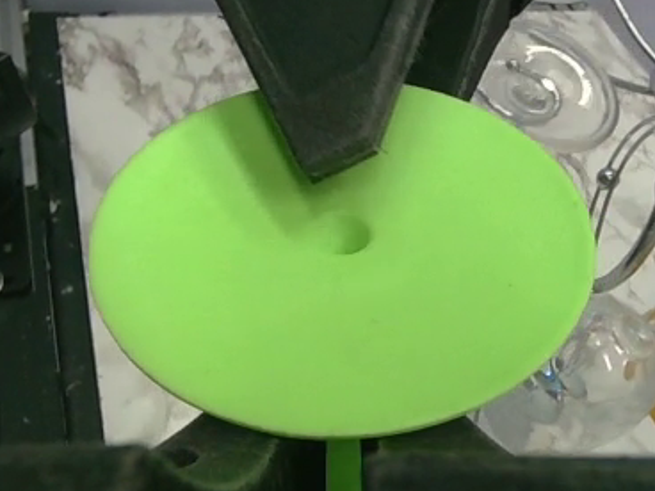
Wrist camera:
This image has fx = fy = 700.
[request] Does the spot at pixel 591,96 sit beyond the 490 millimeters mark from the camera?
[reply] no
[request] Let me know the depth of the spot at pixel 436,15. Report lengths in millimeters.
[reply] 149 millimeters
[request] Is the gap between the camera and the spot at pixel 604,310 smaller than 230 millimeters?
[reply] no
